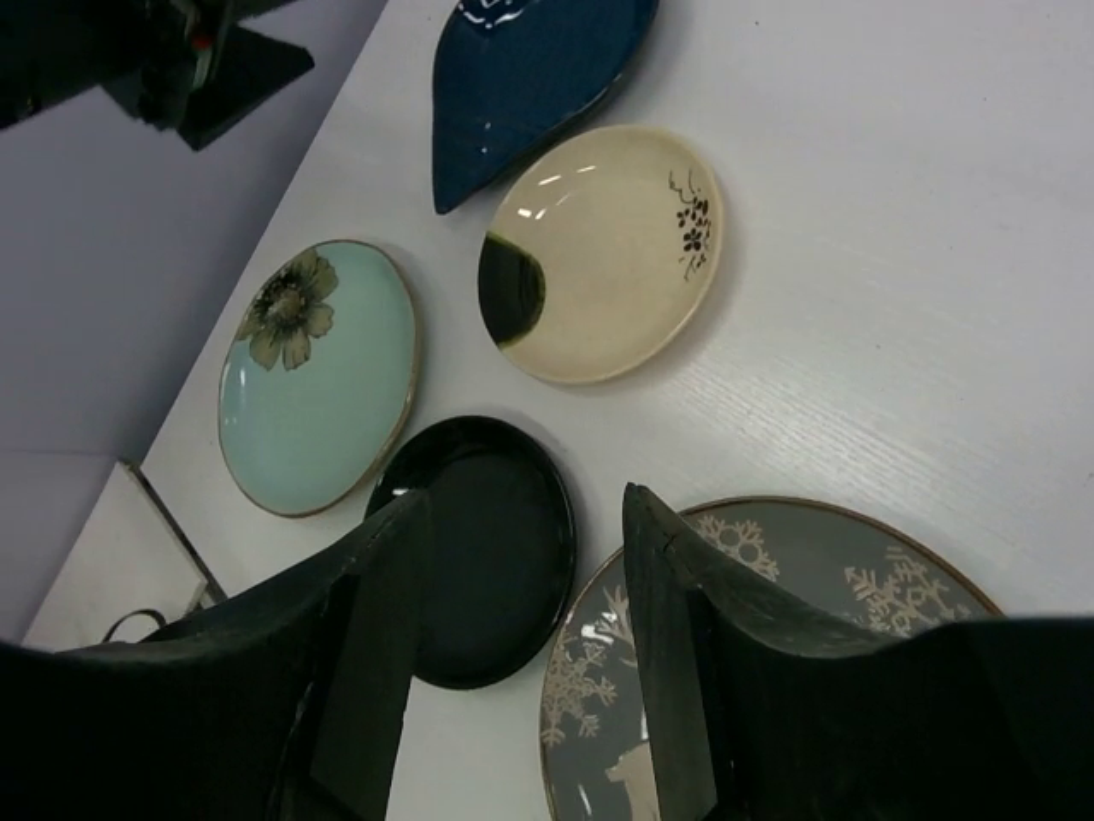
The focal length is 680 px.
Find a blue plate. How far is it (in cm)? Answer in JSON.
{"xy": [320, 368], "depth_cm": 48.8}
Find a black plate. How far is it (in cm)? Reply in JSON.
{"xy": [503, 513], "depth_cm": 37.6}
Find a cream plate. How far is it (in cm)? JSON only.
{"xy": [602, 248], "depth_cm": 38.5}
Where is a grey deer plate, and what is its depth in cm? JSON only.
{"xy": [860, 572], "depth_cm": 27.4}
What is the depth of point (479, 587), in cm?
37.5
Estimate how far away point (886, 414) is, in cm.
29.3
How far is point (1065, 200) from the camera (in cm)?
27.6
